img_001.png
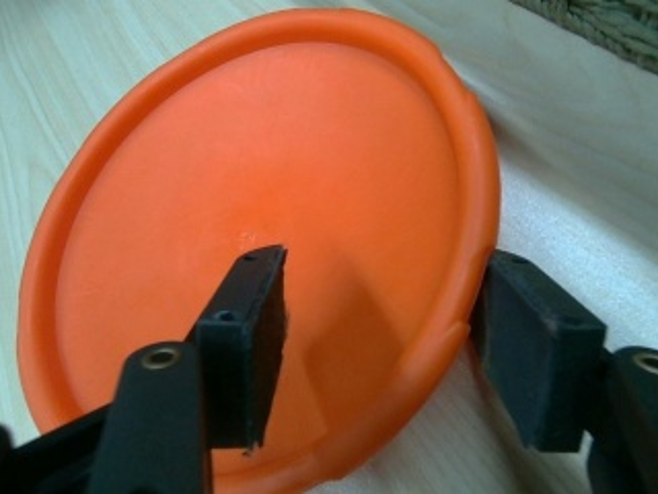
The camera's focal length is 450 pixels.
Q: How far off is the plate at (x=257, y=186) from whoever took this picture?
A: Its depth is about 145 mm.
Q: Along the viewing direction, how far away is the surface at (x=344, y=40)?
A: The depth is 139 mm.
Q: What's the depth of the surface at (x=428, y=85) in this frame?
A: It's 115 mm away.
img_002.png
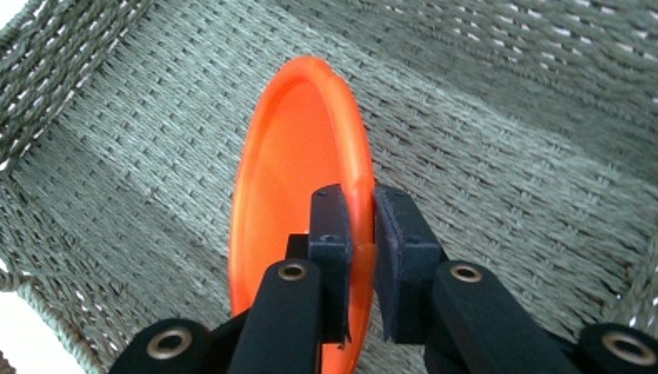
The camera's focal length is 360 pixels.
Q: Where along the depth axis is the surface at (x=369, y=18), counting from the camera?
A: That's 250 mm.
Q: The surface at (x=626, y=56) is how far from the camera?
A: About 171 mm.
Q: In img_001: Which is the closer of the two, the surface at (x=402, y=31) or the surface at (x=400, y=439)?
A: It looks like the surface at (x=400, y=439) is nearer.
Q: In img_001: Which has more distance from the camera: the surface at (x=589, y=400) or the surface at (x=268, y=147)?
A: The surface at (x=268, y=147) is the more distant one.
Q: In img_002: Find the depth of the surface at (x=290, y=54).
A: 256 mm from the camera.
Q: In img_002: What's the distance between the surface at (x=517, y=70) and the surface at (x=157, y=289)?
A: About 261 mm, straight-line.
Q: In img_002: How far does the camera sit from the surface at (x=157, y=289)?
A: Roughly 229 mm from the viewpoint.
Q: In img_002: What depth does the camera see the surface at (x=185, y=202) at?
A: The camera is 242 mm from the surface at (x=185, y=202).
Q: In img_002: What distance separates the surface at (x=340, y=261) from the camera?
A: Maybe 76 mm.
